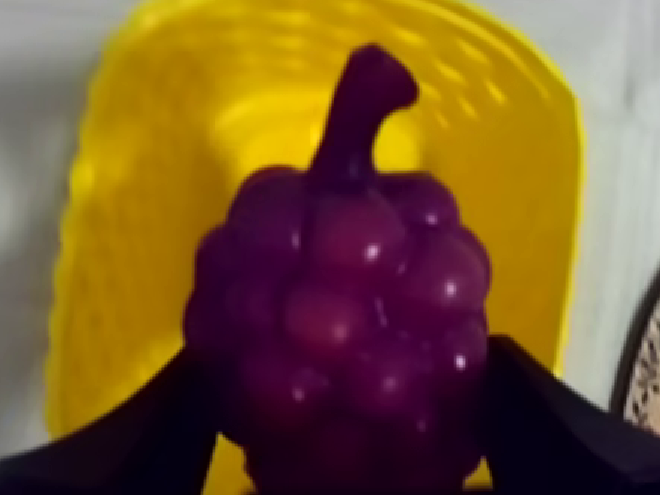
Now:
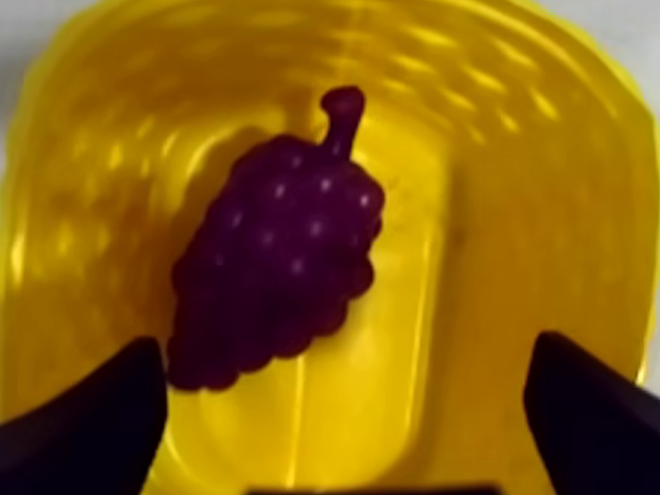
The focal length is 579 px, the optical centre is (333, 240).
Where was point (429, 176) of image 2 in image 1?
[402, 156]
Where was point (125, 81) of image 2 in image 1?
[163, 59]
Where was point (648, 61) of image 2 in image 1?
[592, 68]
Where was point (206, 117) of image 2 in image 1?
[218, 98]
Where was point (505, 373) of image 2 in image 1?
hidden
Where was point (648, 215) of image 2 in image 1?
[575, 173]
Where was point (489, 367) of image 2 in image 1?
hidden
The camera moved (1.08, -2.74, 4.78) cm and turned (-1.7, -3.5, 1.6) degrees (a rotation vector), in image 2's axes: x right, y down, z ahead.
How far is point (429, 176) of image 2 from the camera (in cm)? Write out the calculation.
Match in image 1: (402, 156)
Lens distortion: small
With the camera's turn undone = (402, 156) rotated by (1.7, 3.5, -1.6) degrees = (436, 135)
Parallax in y = 135 - 176 = -41 px
Pixels from centre = 135 - 240 = -105 px
Depth = (focal length * move down - pixels from centre * move ahead) / parallax = (579 * (-2.74) - (-105) * 4.78) / (-41) = (-1586.46 - (-501.9)) / (-41) = -1084.56 / (-41) = 26.5 cm
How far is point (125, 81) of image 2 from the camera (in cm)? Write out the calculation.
Match in image 1: (163, 59)
Lens distortion: too large to triangulate
Depth ≈ 18.4 cm
